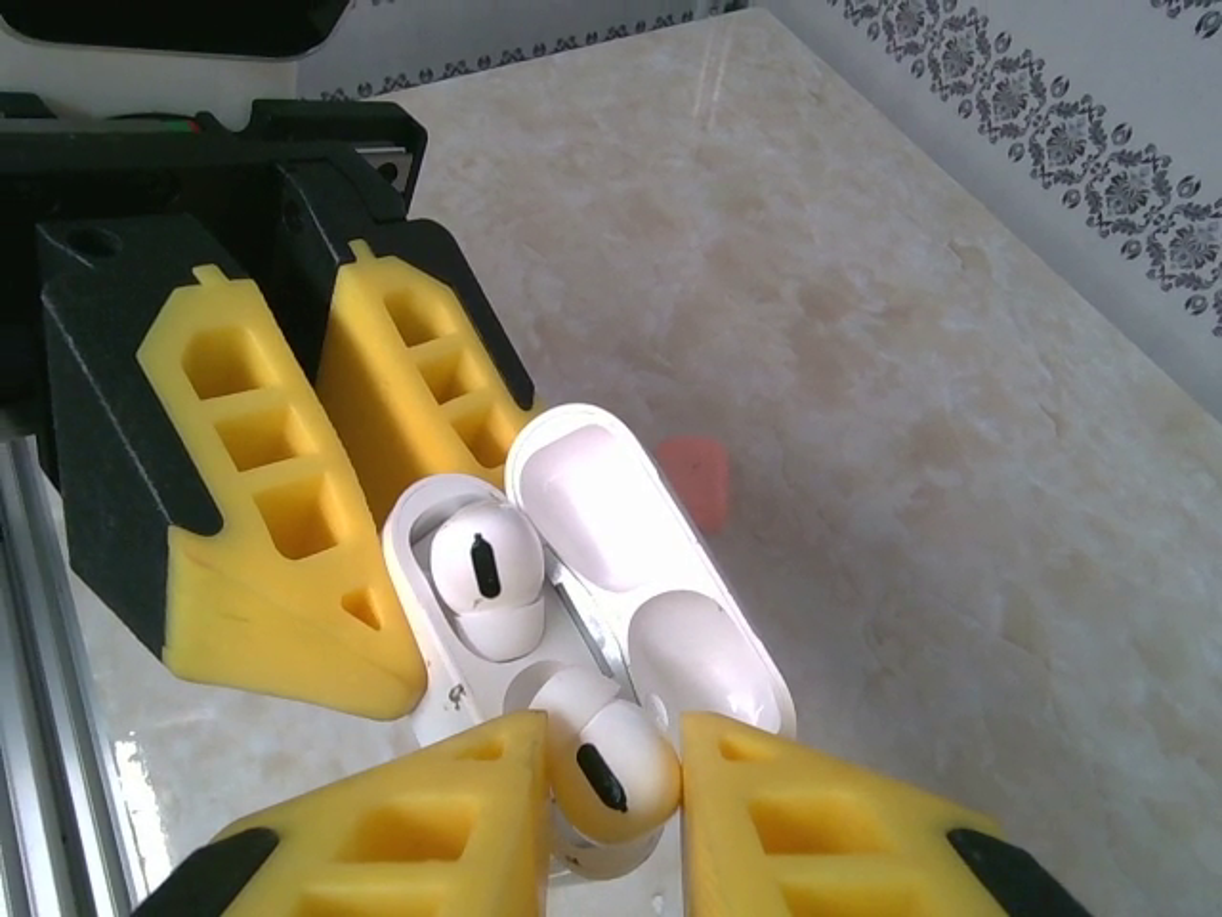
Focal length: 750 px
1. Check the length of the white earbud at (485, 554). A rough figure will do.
2 cm
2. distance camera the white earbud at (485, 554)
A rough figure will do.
10 cm
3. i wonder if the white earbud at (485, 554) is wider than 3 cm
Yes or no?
No
